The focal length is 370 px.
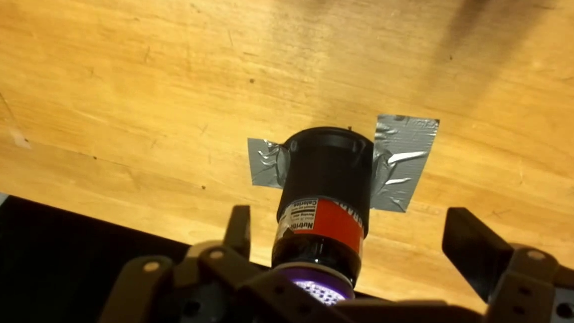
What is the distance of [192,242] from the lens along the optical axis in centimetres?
51.3

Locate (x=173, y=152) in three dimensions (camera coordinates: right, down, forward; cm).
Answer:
(-12.1, -1.0, 38.8)

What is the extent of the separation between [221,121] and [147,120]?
0.079m

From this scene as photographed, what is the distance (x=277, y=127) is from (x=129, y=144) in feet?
0.567

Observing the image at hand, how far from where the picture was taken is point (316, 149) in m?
0.317

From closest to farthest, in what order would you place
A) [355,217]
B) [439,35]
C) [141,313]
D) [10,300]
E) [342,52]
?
[141,313]
[439,35]
[342,52]
[355,217]
[10,300]

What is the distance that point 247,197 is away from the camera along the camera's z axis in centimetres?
41.9

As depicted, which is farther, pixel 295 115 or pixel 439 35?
pixel 295 115

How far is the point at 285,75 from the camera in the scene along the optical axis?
0.956 feet

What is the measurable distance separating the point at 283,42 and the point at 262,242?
0.932ft

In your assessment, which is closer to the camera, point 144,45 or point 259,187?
point 144,45

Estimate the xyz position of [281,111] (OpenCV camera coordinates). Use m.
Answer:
(-0.005, -0.044, 0.319)

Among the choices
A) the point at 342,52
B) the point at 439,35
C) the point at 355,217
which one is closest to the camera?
the point at 439,35

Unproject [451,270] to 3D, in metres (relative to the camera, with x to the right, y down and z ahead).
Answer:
(0.198, 0.131, 0.444)

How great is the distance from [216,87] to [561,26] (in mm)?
243

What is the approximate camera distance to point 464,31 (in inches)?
9.39

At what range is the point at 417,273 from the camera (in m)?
0.464

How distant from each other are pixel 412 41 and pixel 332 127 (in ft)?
0.318

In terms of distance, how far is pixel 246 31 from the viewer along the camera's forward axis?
0.271m

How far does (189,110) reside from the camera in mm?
340

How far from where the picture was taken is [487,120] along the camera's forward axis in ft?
0.932

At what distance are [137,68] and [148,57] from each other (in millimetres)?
19

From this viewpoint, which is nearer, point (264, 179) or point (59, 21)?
point (59, 21)
